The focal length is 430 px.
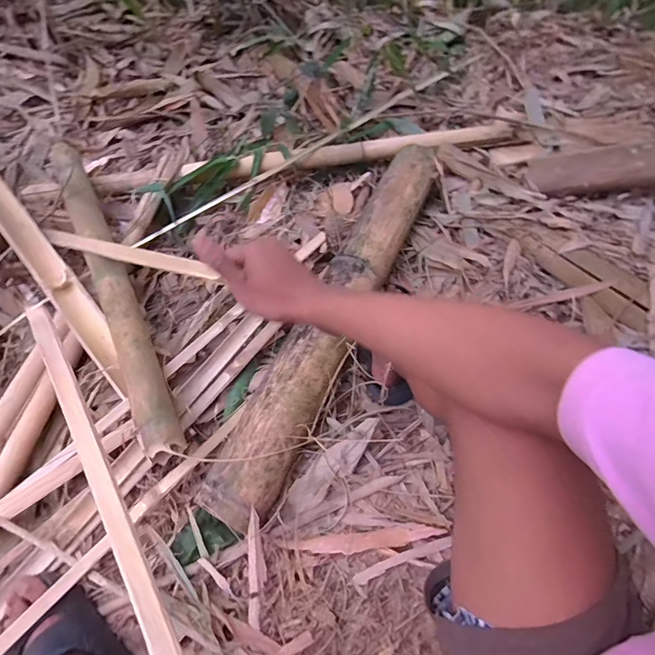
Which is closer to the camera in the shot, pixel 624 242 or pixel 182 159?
pixel 624 242

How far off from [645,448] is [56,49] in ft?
5.47

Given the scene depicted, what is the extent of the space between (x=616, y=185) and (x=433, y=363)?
0.77m

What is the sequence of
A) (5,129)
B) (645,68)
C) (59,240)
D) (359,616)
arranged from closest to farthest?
(359,616) → (59,240) → (645,68) → (5,129)

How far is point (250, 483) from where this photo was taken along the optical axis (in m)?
0.65

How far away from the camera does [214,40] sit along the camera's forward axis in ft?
4.97

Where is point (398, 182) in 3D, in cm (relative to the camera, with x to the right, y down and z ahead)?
(15.3, -31.1, 91.1)

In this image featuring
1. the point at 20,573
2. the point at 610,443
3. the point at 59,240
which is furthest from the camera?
the point at 59,240

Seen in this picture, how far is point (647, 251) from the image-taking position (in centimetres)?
76.8

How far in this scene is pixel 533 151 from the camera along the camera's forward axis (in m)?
0.95

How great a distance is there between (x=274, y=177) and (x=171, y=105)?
47.3 cm

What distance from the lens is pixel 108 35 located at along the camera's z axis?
1.46 metres

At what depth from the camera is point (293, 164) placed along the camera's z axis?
1036mm

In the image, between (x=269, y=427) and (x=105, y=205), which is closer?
(x=269, y=427)

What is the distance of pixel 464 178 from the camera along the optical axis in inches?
38.02

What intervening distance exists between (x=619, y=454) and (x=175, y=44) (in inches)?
68.73

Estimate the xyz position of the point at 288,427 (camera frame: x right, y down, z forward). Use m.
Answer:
(-0.064, 0.162, 0.690)

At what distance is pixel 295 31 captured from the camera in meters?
1.54

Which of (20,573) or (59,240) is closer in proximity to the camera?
(20,573)

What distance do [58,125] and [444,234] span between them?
1049 mm

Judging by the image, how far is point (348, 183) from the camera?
1090 mm

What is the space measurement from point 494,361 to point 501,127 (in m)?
0.90

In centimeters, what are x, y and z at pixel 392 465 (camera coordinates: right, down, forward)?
(10.8, 22.8, 70.3)
